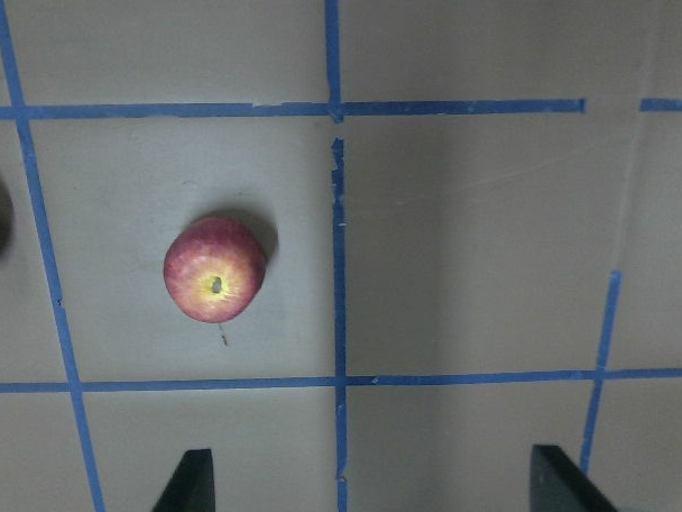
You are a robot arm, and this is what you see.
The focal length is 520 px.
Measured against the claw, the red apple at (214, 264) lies left.
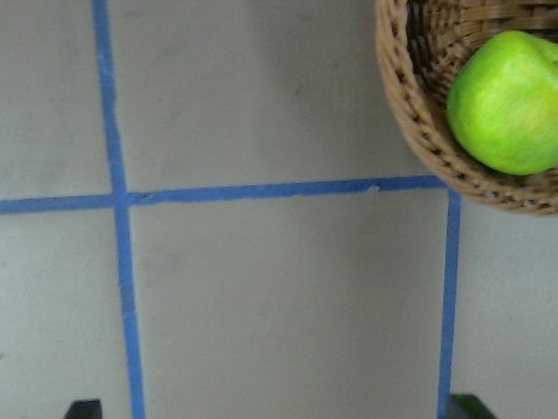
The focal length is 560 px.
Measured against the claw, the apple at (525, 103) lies right.
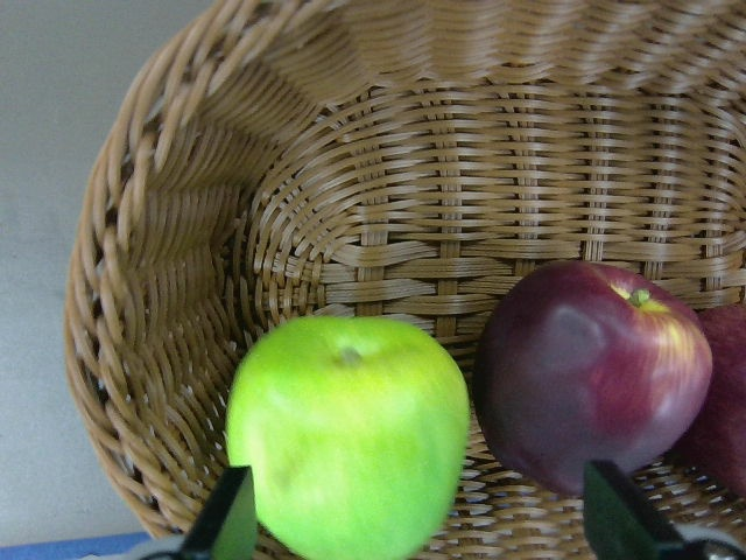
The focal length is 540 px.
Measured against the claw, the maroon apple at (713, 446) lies right.
